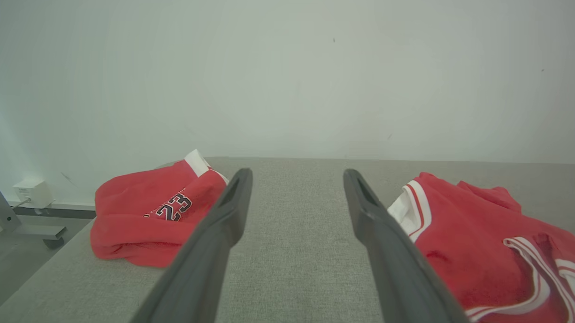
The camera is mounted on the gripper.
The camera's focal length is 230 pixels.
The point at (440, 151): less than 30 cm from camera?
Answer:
No
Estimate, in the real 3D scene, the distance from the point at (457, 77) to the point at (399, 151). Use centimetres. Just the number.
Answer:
23.6
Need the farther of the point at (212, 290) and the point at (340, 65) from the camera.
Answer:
point at (340, 65)
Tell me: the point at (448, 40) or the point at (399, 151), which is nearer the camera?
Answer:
point at (448, 40)
